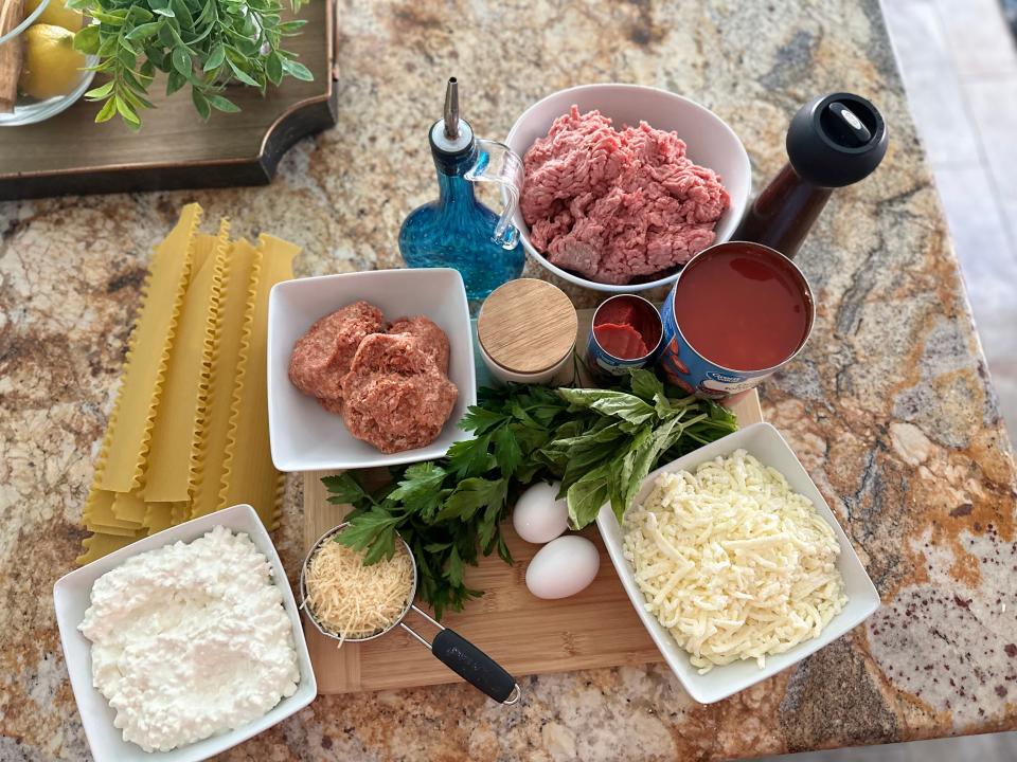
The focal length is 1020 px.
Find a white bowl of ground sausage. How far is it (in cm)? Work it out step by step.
Position in the image: (662, 118)
Edges: (510, 132), (751, 168)
Size in the image = √((751 - 510)² + (168 - 132)²) = 244 px
Actual size ≈ 18.0 cm
Distance from the camera = focal length · actual size / size in the image = 1020 · 18.0 / 244 = 75.2 cm
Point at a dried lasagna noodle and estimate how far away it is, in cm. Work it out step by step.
Position in the image: (193, 392)
Edges: (155, 531), (228, 227)
Size in the image = √((228 - 155)² + (531 - 227)²) = 313 px
Actual size ≈ 22.2 cm
Distance from the camera = focal length · actual size / size in the image = 1020 · 22.2 / 313 = 72.3 cm
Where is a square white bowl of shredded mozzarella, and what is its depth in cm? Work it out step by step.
Position in the image: (736, 563)
Edges: (677, 459), (794, 663)
Size in the image = √((794 - 677)² + (663 - 459)²) = 235 px
Actual size ≈ 15.1 cm
Distance from the camera = focal length · actual size / size in the image = 1020 · 15.1 / 235 = 65.5 cm
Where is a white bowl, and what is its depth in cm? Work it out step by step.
Position in the image: (749, 669)
Edges: (734, 692), (757, 423)
Size in the image = √((757 - 734)² + (692 - 423)²) = 270 px
Actual size ≈ 17.3 cm
Distance from the camera = focal length · actual size / size in the image = 1020 · 17.3 / 270 = 65.4 cm
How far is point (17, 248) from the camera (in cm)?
79.2
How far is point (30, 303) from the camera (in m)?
0.778
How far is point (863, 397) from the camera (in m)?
0.765
